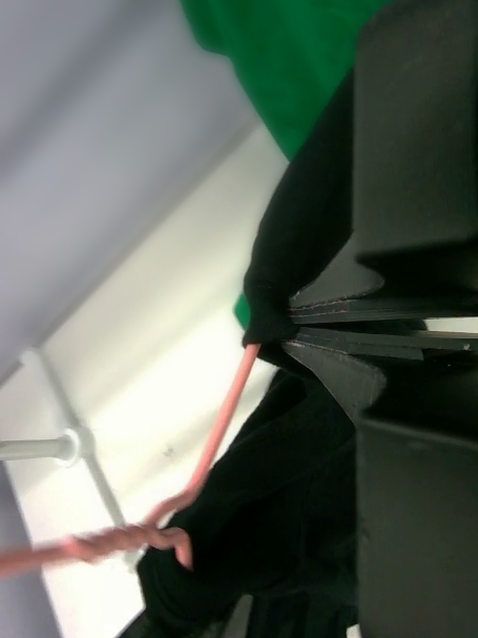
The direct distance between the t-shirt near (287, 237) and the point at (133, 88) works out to 0.45 m.
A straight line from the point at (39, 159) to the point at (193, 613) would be 0.53 m long.
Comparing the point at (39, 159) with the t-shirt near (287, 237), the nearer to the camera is the t-shirt near (287, 237).
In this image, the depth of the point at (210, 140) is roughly 0.61 m.
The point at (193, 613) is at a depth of 0.11 m.
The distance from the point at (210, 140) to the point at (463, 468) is 0.64 m.
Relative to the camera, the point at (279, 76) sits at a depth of 0.39 m.
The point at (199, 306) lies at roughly 0.57 m from the camera.
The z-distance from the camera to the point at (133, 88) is 0.50 m.
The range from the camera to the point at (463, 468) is 0.03 m.
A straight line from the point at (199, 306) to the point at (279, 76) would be 0.29 m long.
